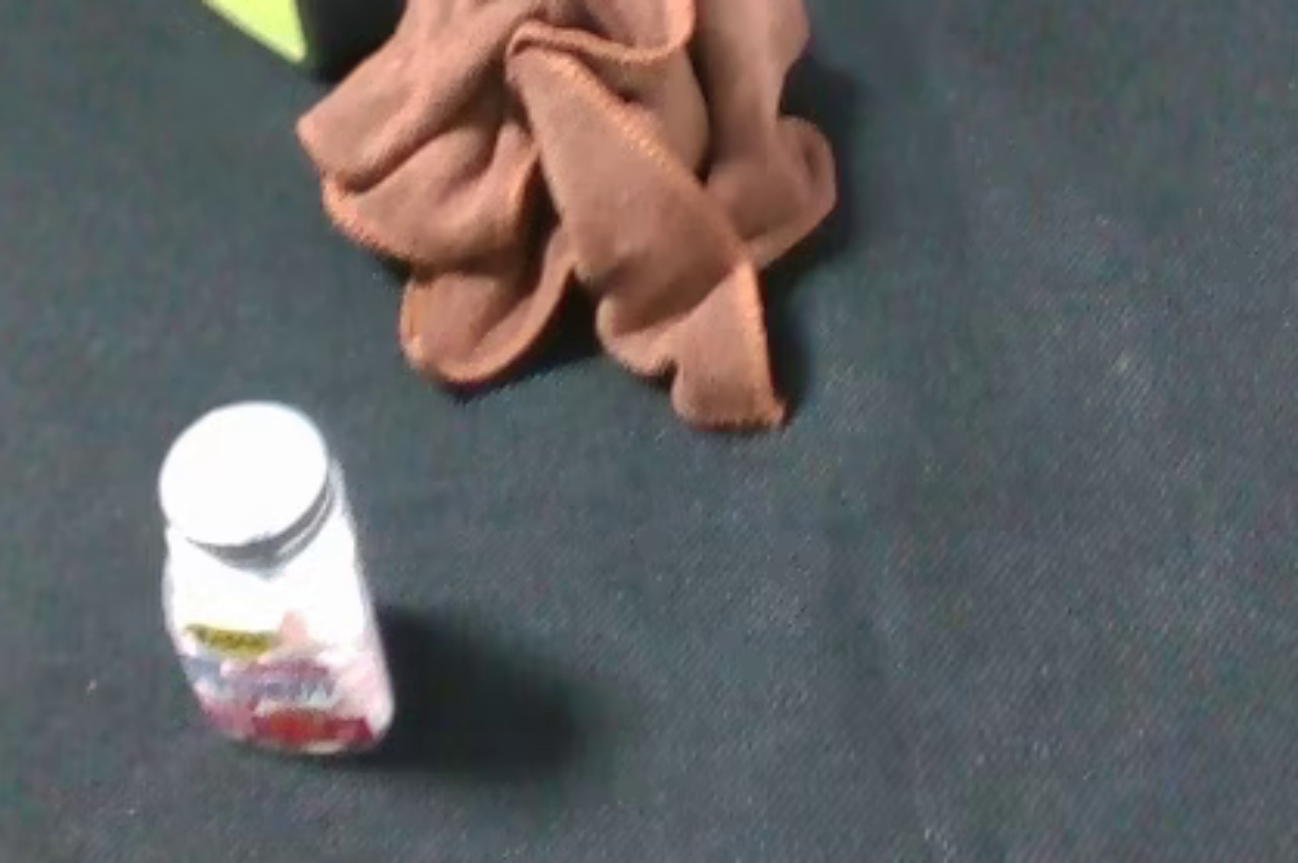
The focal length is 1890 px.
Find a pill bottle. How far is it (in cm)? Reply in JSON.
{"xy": [268, 606], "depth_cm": 36.1}
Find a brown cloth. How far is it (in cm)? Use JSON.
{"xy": [563, 119], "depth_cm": 44.1}
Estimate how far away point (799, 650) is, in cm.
42.3
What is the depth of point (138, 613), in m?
0.43
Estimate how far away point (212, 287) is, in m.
0.49
